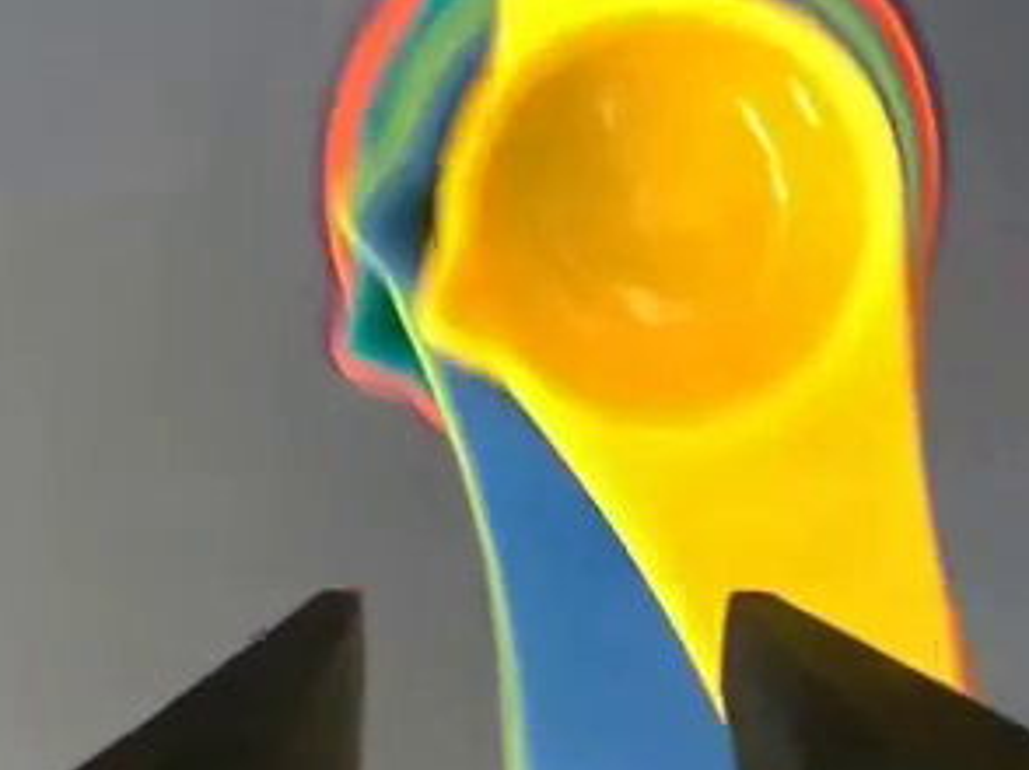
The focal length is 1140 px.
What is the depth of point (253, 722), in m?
0.076
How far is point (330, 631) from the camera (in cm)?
9.5
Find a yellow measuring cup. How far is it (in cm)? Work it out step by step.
Location: (663, 285)
Opposite edges: (432, 343), (908, 286)
Size in pixels = √((908 - 432)² + (343 - 286)²) = 479 px
True size ≈ 5.4 cm
Distance = focal length · true size / size in pixels = 1140 · 5.4 / 479 = 12.9 cm
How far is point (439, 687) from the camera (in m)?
0.229
